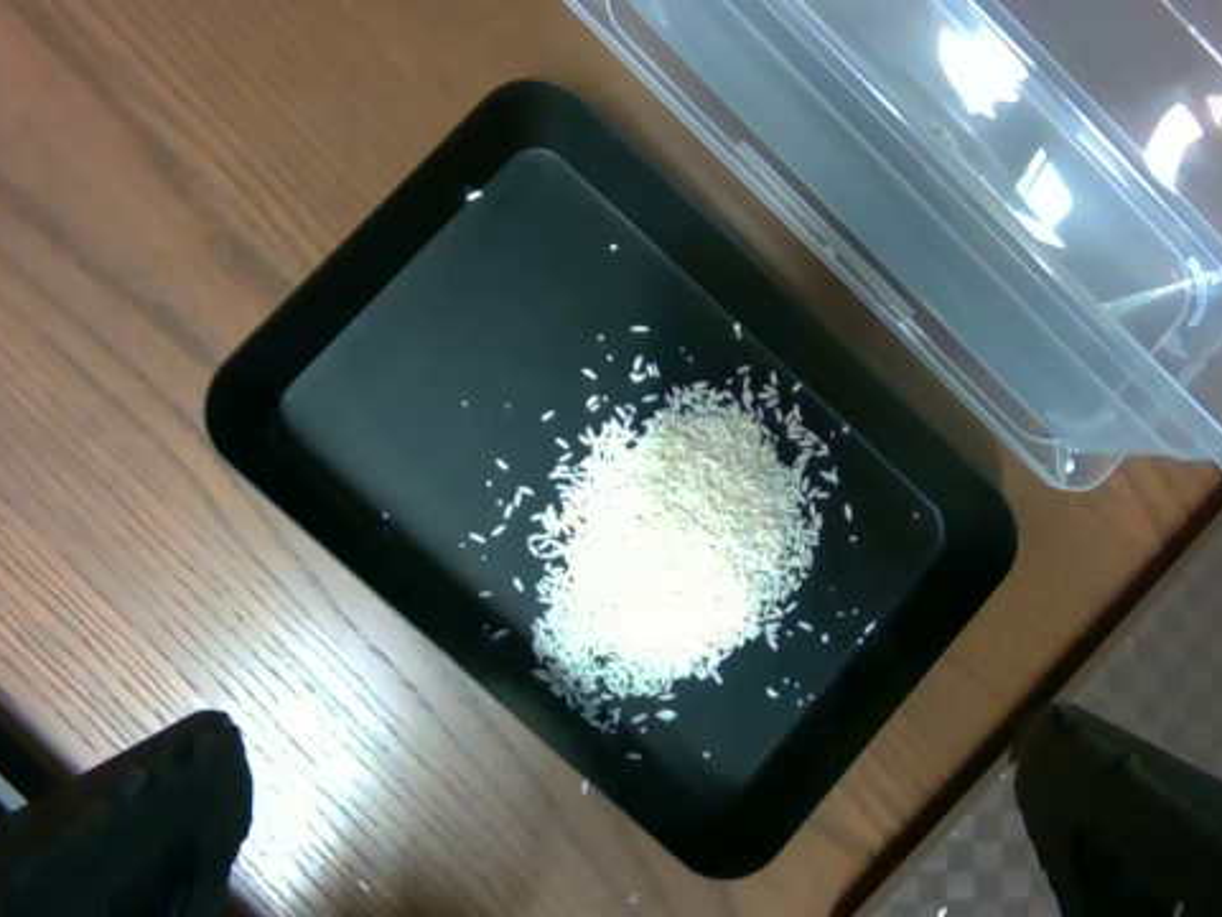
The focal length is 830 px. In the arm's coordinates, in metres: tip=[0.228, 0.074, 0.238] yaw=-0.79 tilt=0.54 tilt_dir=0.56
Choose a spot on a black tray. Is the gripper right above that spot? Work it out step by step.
Black tray: at (533, 250)
Spot straight below the gripper: (545, 580)
Gap right in the image ≈ -0.007 m
Gap up in the image ≈ 0.138 m
Image right, in the arm's axes = (cos(yaw), sin(yaw)) = (cos(-0.79), sin(-0.79)) = (0.704, -0.710)
Image up, in the arm's axes = (-sin(yaw), cos(yaw)) = (0.710, 0.704)
Move = gap right × image right + gap up × image up = -0.007 × (0.704, -0.710) + 0.138 × (0.710, 0.704) = (0.093, 0.102) m
Target = tip + move = (0.228, 0.074) + (0.093, 0.102) = (0.321, 0.176) m
Length of the move = √(0.093² + 0.102²) = 0.138 m
Lined up (within 0.02 m)? 0.138 ≥ 0.02, so no
